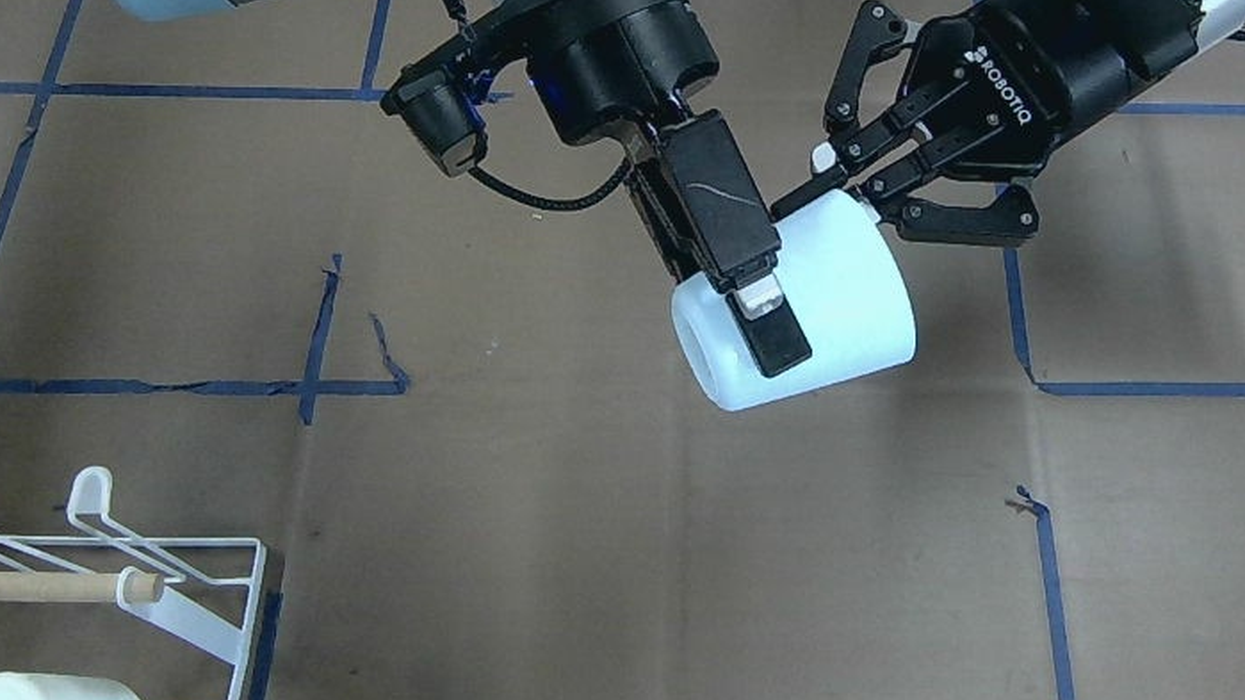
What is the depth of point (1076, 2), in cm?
53.2
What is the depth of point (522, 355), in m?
0.86
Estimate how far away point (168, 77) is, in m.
0.95
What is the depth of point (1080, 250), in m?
0.92
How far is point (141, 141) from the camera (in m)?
0.93
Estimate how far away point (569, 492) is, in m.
0.81
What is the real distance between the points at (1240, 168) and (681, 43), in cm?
61.3
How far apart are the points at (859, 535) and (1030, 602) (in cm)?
11.7
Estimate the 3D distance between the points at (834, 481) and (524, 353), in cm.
23.1
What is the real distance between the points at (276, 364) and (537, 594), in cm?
24.4
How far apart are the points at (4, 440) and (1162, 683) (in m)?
0.76
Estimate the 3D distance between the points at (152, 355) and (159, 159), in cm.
16.0
